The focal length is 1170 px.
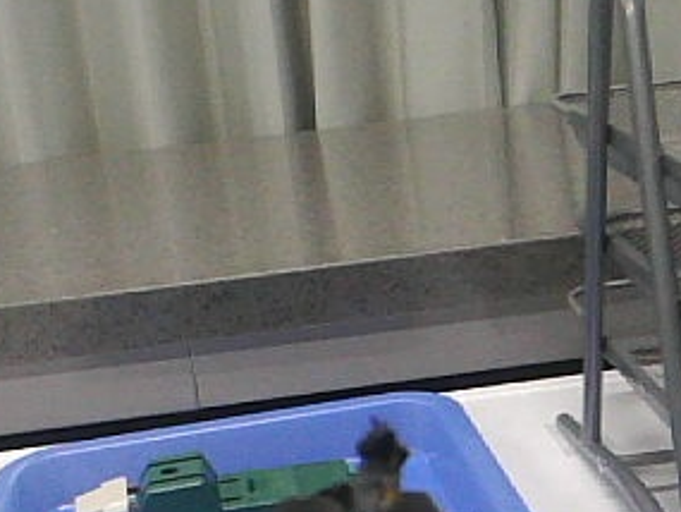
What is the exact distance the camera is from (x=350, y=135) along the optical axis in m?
1.296

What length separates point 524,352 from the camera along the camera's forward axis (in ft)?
2.570

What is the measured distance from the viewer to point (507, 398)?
0.753m

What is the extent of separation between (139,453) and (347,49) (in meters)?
0.783

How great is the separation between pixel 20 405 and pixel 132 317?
9.7cm

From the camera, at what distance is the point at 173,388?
2.531 ft

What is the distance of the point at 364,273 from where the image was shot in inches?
29.70

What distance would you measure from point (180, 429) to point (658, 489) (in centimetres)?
26.9

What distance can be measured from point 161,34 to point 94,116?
0.132 m

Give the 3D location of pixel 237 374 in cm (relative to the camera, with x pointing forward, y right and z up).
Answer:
(77.2, -6.8, -7.8)

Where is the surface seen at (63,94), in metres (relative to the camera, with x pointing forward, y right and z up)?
(1.361, -0.318, 0.185)

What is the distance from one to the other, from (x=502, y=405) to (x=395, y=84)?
2.254ft

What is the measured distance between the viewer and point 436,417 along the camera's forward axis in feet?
2.168

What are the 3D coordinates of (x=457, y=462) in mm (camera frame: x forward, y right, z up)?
(610, 61, -109)

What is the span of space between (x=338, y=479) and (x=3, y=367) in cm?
27.7

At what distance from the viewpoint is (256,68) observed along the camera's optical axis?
134.3 centimetres

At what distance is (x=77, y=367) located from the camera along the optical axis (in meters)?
0.761

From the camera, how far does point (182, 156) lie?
1.280 metres
